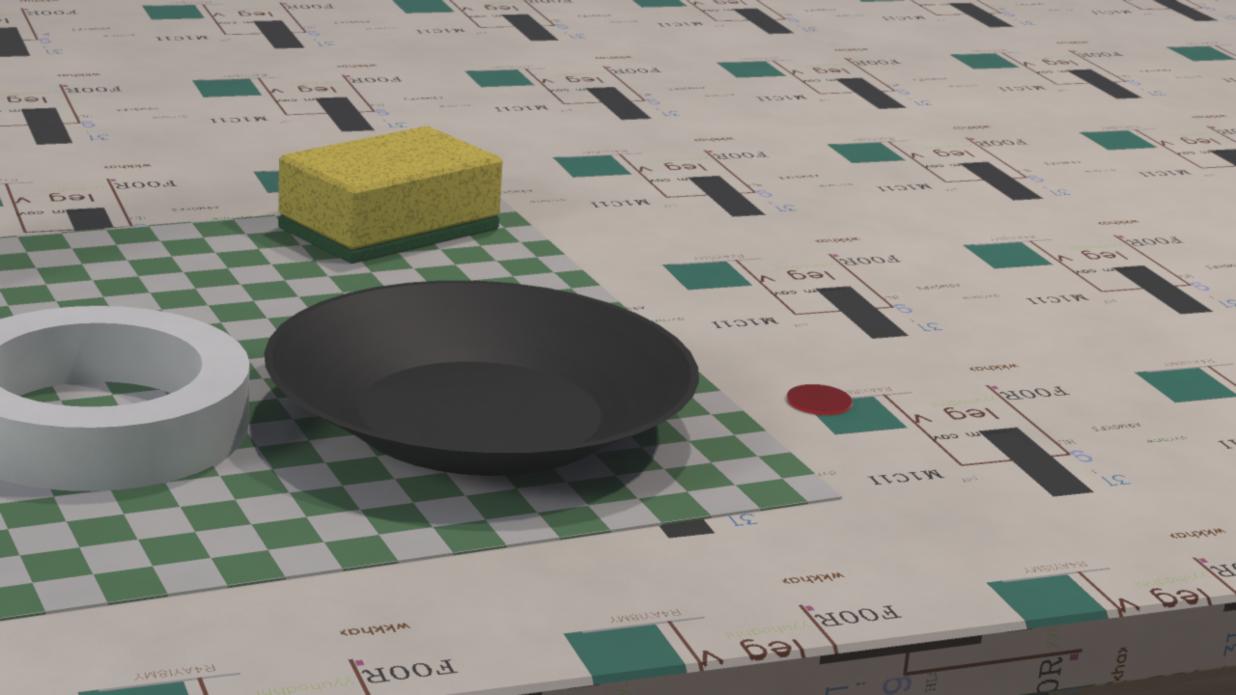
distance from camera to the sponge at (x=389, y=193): 103.6 centimetres
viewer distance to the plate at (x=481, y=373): 92.7 centimetres
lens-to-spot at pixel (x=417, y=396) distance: 90.2 centimetres
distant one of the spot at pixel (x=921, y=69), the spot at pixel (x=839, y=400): the spot at pixel (x=921, y=69)
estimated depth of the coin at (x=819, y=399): 93.4 centimetres
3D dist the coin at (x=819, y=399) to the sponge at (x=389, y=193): 22.2 centimetres
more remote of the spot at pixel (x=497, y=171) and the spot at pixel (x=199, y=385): the spot at pixel (x=497, y=171)
